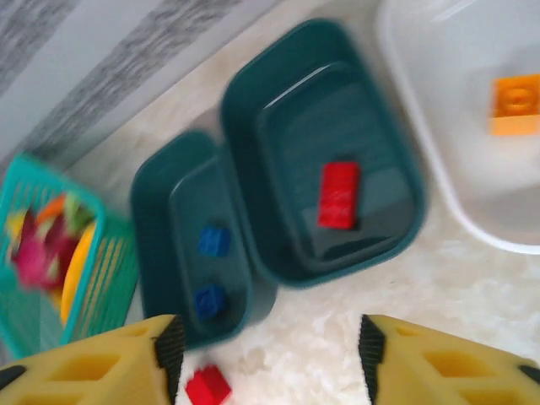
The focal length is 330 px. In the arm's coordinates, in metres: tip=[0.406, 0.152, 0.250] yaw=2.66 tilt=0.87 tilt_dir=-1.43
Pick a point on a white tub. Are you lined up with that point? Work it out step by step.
White tub: pixel (456, 126)
Spot straight below the gripper: (427, 295)
Offset right in the image: about 0.039 m
Offset up in the image: about 0.144 m
Image right, in the arm's axes = (cos(yaw), sin(yaw)) = (cos(2.66), sin(2.66)) = (-0.886, 0.463)
Image up, in the arm's axes = (-sin(yaw), cos(yaw)) = (-0.463, -0.886)
Move = offset right * image right + offset up * image up = 0.039 * (-0.886, 0.463) + 0.144 * (-0.463, -0.886) = (-0.101, -0.110) m
New position = tip + move = (0.406, 0.152) + (-0.101, -0.110) = (0.305, 0.042) m
Length of the move = sqrt((-0.101)^2 + (-0.110)^2) = 0.149 m
Lined up (within 0.02 m)? 0.149 >= 0.02, so no
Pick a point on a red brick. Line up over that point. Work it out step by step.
Red brick: pixel (338, 194)
Spot straight below the gripper: (427, 295)
Offset right in the image: about -0.067 m
Offset up in the image: about 0.095 m
Image right, in the arm's axes = (cos(yaw), sin(yaw)) = (cos(2.66), sin(2.66)) = (-0.886, 0.463)
Image up, in the arm's axes = (-sin(yaw), cos(yaw)) = (-0.463, -0.886)
Move = offset right * image right + offset up * image up = -0.067 * (-0.886, 0.463) + 0.095 * (-0.463, -0.886) = (0.015, -0.115) m
New position = tip + move = (0.406, 0.152) + (0.015, -0.115) = (0.421, 0.037) m
Length of the move = sqrt(0.015^2 + (-0.115)^2) = 0.116 m
Lined up before moving (within 0.02 m)? 0.116 >= 0.02, so no
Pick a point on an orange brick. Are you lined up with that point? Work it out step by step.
Orange brick: pixel (515, 106)
Spot straight below the gripper: (427, 295)
Offset right in the image: about 0.079 m
Offset up in the image: about 0.135 m
Image right, in the arm's axes = (cos(yaw), sin(yaw)) = (cos(2.66), sin(2.66)) = (-0.886, 0.463)
Image up, in the arm's axes = (-sin(yaw), cos(yaw)) = (-0.463, -0.886)
Move = offset right * image right + offset up * image up = 0.079 * (-0.886, 0.463) + 0.135 * (-0.463, -0.886) = (-0.132, -0.083) m
New position = tip + move = (0.406, 0.152) + (-0.132, -0.083) = (0.274, 0.069) m
Length of the move = sqrt((-0.132)^2 + (-0.083)^2) = 0.156 m
Lined up (within 0.02 m)? 0.156 >= 0.02, so no
